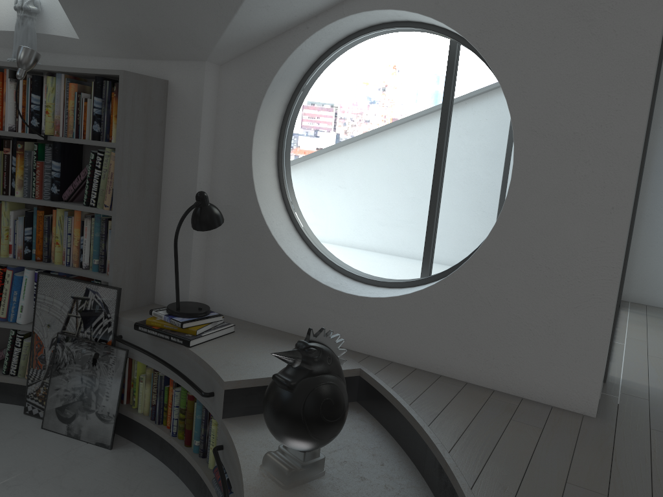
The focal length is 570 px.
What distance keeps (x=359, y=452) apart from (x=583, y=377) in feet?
3.44

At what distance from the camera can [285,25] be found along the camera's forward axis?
3068 mm

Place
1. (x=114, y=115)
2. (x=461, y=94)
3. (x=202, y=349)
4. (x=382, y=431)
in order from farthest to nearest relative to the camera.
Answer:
(x=461, y=94) > (x=114, y=115) > (x=202, y=349) > (x=382, y=431)

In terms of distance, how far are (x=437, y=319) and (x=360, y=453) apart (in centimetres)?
79

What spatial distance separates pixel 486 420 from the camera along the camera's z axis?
93.7 inches

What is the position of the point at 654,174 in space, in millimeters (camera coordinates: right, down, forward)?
(2800, -494, 4979)

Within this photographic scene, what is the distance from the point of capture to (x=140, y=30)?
3205 mm

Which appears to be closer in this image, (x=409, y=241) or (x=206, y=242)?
(x=206, y=242)

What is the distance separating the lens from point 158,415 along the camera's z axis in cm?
311

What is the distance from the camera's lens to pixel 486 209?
38.9m

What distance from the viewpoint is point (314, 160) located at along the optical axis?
2370 cm

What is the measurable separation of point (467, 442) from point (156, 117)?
2433 mm

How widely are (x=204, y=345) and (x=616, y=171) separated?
2091mm

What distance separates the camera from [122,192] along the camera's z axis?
10.5 feet

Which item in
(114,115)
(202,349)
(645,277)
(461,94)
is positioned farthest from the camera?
(461,94)

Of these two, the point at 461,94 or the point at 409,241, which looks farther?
the point at 461,94

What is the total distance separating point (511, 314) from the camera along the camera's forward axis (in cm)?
267

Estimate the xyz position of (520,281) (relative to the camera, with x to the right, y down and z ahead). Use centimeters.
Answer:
(87, 23, 264)

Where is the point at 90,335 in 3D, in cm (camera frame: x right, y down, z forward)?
(-137, 59, 327)

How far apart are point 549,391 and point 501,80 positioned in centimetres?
143

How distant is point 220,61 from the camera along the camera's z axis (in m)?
3.31

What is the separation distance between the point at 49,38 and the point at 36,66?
0.32 meters

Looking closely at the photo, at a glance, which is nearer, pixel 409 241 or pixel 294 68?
pixel 294 68
